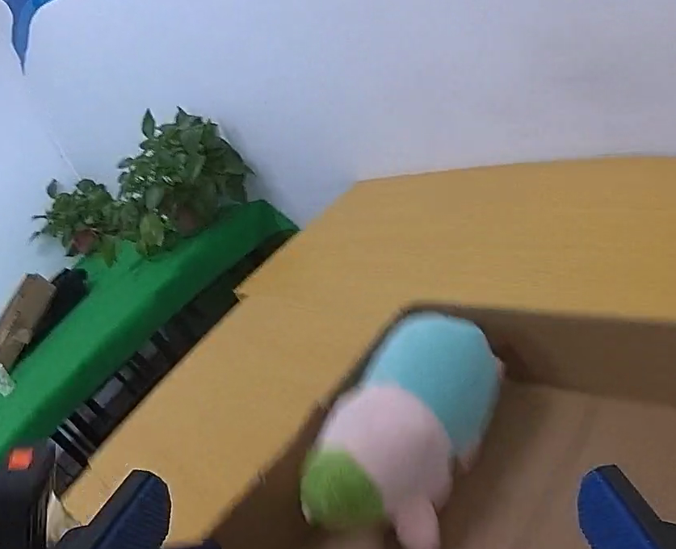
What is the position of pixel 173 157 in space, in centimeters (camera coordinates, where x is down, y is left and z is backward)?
(-30.3, 41.8, -119.5)

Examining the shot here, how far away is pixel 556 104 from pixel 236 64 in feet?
2.367

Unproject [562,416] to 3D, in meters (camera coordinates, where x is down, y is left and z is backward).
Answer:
(0.112, -0.181, -0.361)

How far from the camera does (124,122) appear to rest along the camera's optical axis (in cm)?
154.8

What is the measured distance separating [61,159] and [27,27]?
26.61 inches

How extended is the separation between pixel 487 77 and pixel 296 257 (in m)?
0.457

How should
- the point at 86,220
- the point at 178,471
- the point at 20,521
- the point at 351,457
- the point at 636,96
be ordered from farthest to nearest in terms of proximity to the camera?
the point at 86,220 > the point at 636,96 > the point at 178,471 > the point at 351,457 > the point at 20,521

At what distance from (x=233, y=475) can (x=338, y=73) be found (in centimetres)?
76.7

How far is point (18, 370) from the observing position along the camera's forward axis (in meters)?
1.245

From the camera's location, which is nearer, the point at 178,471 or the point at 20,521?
the point at 20,521

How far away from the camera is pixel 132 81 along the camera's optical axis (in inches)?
54.00

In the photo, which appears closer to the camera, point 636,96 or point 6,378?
point 636,96

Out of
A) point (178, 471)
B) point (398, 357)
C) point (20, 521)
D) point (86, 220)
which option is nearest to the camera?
point (20, 521)

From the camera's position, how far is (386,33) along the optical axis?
2.684ft

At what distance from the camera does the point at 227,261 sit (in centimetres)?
126.5

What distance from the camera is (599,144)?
70.7 centimetres

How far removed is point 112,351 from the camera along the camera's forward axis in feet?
3.466

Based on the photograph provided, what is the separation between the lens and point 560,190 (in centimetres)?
67.1

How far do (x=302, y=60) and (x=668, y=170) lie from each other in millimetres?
721

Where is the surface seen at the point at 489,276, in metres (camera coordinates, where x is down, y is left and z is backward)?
(0.001, -0.182, -0.580)

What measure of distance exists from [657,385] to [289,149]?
3.278 feet

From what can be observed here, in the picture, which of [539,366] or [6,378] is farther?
[6,378]

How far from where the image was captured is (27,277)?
1.554 metres
